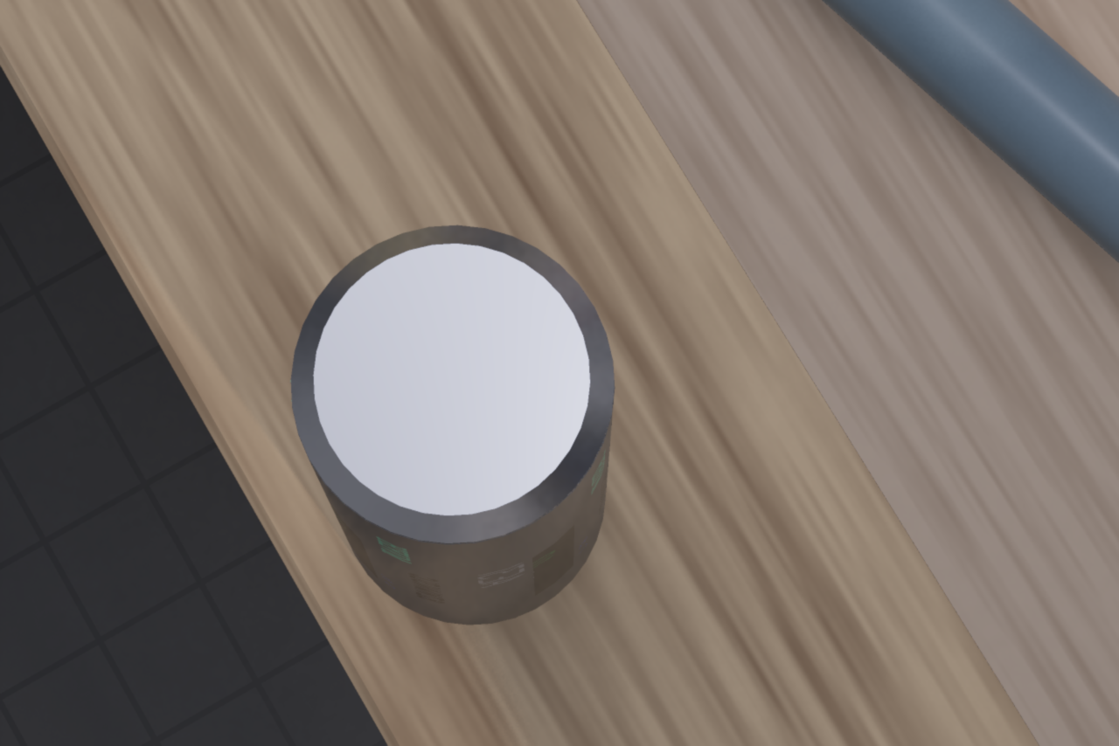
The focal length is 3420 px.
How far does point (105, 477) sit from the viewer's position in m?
1.48

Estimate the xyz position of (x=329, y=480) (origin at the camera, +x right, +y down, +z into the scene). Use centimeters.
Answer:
(-3.7, 1.7, 55.6)

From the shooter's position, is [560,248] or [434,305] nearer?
[434,305]

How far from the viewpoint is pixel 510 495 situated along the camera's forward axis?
1.813 ft

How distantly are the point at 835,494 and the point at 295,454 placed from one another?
109mm

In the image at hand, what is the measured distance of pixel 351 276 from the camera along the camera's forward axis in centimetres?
56.1

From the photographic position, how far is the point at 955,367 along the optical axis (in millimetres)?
692

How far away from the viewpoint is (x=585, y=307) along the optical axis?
56.1cm

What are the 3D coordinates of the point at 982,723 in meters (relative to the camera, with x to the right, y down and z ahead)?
(0.084, 0.070, 0.680)

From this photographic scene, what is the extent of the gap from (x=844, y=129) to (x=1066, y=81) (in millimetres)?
49

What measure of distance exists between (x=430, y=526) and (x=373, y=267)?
4.4cm

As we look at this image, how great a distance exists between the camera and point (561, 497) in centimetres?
55.6

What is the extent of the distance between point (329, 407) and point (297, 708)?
92.4 cm

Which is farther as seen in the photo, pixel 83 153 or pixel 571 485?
pixel 83 153

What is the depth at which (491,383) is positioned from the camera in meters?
0.56

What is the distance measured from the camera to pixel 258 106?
703mm

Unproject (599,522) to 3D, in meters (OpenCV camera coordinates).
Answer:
(0.008, 0.029, 0.664)

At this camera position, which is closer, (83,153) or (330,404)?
(330,404)

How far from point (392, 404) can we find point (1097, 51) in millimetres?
215

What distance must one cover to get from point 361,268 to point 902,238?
0.559ft

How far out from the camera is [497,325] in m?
0.56
